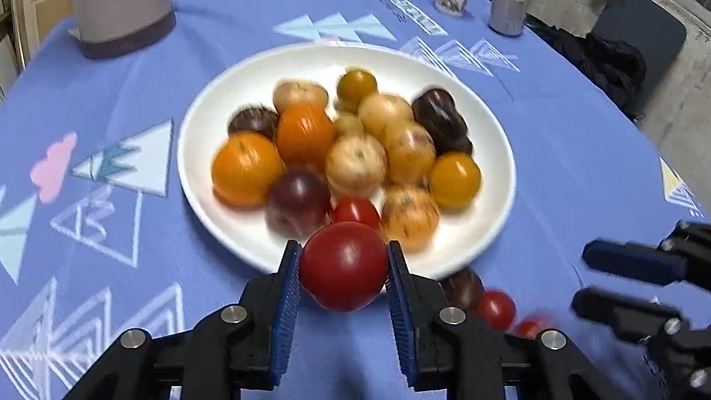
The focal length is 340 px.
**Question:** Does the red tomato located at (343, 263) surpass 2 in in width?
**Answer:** Nope

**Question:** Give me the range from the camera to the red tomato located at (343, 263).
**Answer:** Maybe 10.4 cm.

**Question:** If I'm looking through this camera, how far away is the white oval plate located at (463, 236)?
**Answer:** Depth: 21.7 cm.

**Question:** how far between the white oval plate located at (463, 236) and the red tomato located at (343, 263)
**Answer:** Just about 14.0 cm.

